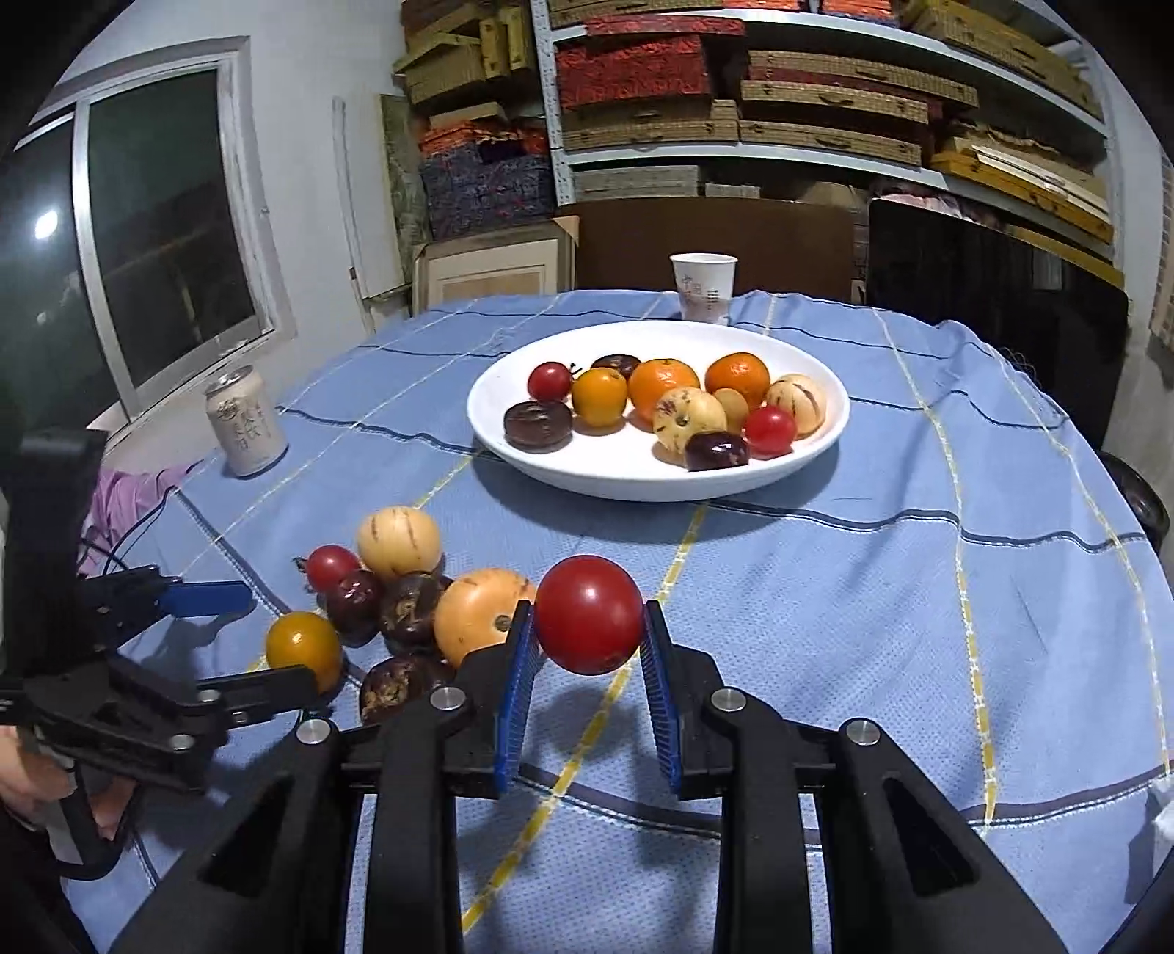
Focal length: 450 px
Input: Estimate how far from the lens the orange fruit located at [658, 376] is. Roughly is fine. Don't use digits.
Output: Twenty-seven centimetres
Input: How wide is the red tomato located at [588, 607] from the gripper's point of view? Roughly is fine. Don't use digits.
Output: Three centimetres
Input: Camera-wise, the paper cup or the red tomato located at [588, 607], which is closer?
Output: The red tomato
